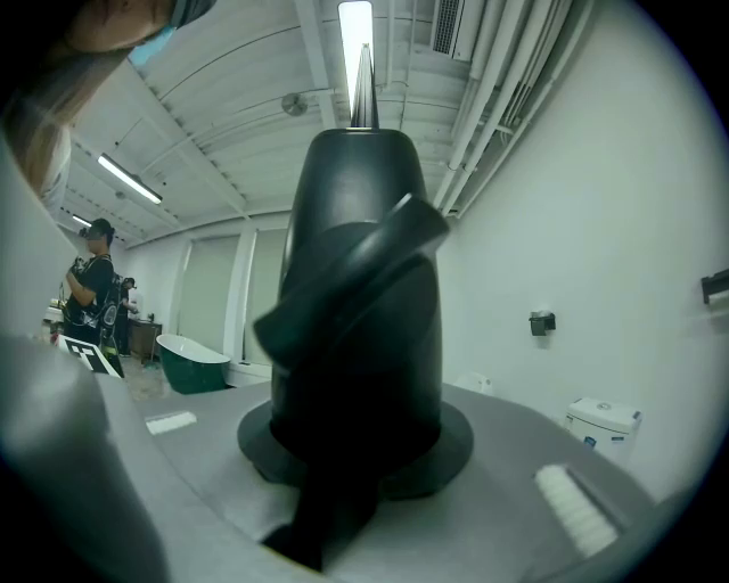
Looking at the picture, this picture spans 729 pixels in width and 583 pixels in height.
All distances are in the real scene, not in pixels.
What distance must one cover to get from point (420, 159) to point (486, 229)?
3.442 ft

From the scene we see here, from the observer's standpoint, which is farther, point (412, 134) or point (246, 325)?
point (246, 325)

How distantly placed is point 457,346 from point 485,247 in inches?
46.42

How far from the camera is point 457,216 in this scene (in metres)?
2.060

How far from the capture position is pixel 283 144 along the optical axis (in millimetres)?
1378

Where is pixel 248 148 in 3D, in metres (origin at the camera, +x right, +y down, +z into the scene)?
(-1.238, -1.490, 1.339)

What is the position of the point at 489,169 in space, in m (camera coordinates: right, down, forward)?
(1.267, -1.183, 1.290)

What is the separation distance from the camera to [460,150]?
1119 mm

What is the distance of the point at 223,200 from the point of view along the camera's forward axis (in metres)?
2.067

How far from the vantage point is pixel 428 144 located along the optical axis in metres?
1.394

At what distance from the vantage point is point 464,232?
1959 mm

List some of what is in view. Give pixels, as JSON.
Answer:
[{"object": "green bathtub", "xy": [196, 362]}]

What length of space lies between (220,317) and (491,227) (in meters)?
3.663

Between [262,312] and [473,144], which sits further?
[262,312]

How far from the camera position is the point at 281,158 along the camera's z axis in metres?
1.564

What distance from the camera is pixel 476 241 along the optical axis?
169.1 cm

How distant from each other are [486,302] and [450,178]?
1.301m

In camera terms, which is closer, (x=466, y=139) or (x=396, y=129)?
(x=466, y=139)
